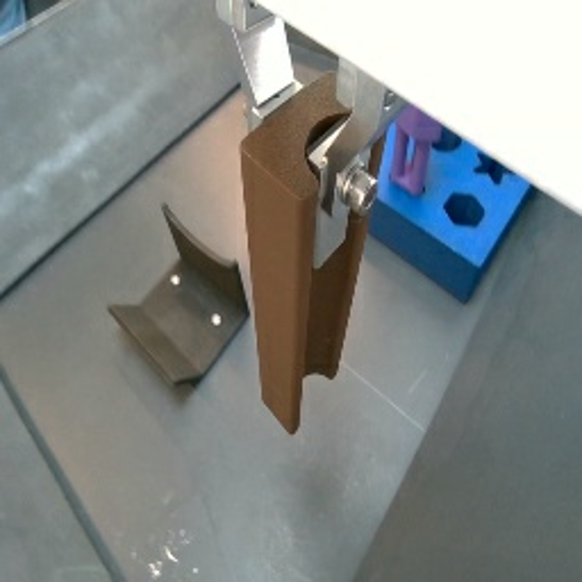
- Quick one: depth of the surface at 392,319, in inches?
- 15.6in
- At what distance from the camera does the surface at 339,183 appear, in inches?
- 4.5in
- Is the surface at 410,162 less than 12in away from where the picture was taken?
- nope
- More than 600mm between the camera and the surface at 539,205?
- nope
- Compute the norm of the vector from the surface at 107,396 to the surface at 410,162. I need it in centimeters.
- 39.3cm
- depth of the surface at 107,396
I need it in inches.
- 15.4in
